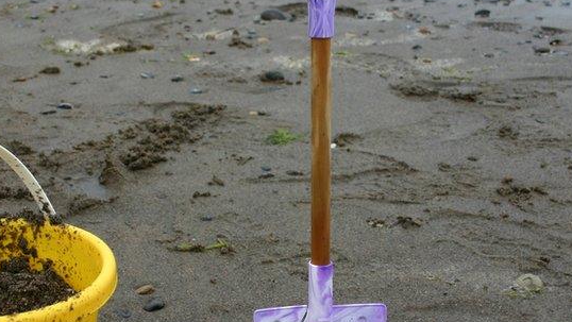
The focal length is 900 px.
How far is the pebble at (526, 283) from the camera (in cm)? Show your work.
Edge pixels: (512, 286), (545, 286)
Actual size ≈ 10.5 cm
Size in pixels = 545 − 512 = 33 px
Distance from the camera = focal length × actual size / size in pixels = 900 × 10.5 / 33 = 286.4 cm
